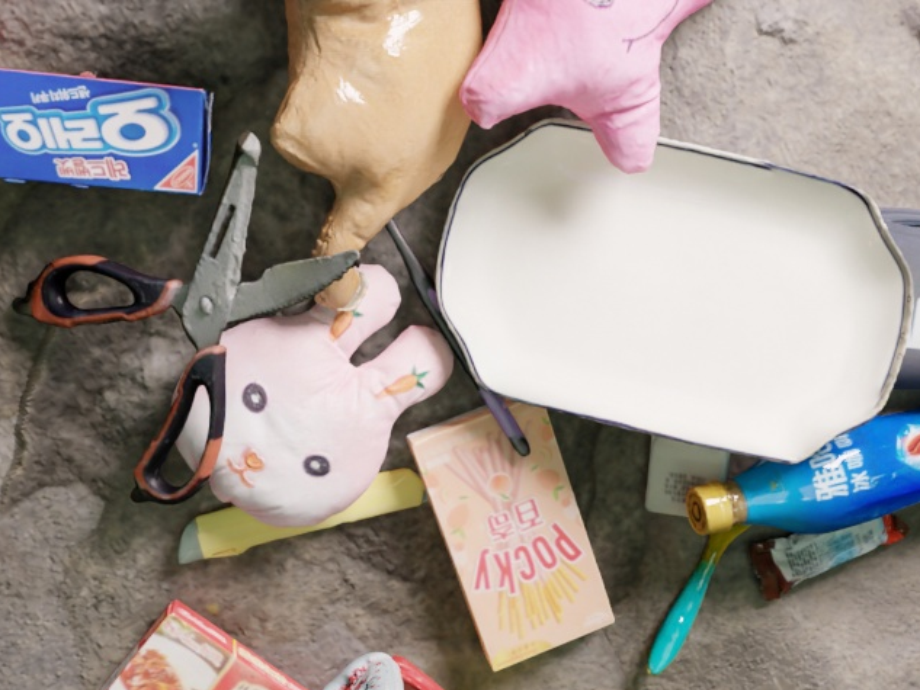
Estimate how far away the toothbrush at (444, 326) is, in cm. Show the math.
Opposite edges: (385, 225), (526, 454)
Actual size across the line of sight ≈ 15.4 cm
Apparent size = √((526 - 385)² + (454 - 225)²) = 269 px
Focal length ≈ 1330 px
Depth = focal length · actual size / apparent size = 1330 · 15.4 / 269 = 76.1 cm
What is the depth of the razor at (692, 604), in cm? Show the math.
Opposite edges: (732, 527), (650, 673)
Actual size across the line of sight ≈ 10.6 cm
Apparent size = √((732 - 650)² + (673 - 527)²) = 167 px
Depth = focal length · actual size / apparent size = 1330 · 10.6 / 167 = 84.4 cm
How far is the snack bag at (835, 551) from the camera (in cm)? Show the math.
Opposite edges: (757, 582), (898, 516)
Actual size across the line of sight ≈ 10.0 cm
Apparent size = √((898 - 757)² + (582 - 516)²) = 156 px
Depth = focal length · actual size / apparent size = 1330 · 10.0 / 156 = 85.3 cm
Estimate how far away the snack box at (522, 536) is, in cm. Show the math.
Opposite edges: (472, 411), (556, 646)
Actual size across the line of sight ≈ 15.3 cm
Apparent size = √((556 - 472)² + (646 - 411)²) = 250 px
Depth = focal length · actual size / apparent size = 1330 · 15.3 / 250 = 81.4 cm
